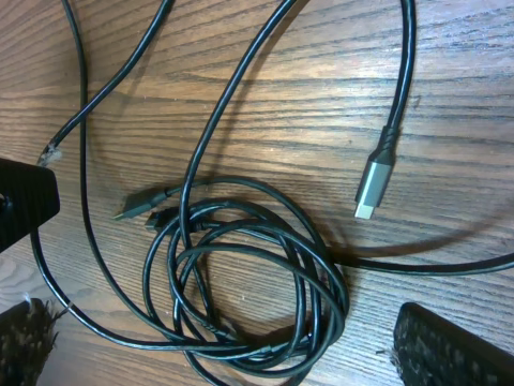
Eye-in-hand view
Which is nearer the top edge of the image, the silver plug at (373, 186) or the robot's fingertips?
the silver plug at (373, 186)
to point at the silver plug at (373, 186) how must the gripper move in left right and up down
63 mm right / 10 mm up
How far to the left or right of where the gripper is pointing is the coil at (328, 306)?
50 mm right
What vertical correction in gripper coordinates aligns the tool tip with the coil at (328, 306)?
54 mm down
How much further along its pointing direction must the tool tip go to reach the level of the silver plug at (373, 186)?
69 mm
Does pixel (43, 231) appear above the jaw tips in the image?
yes
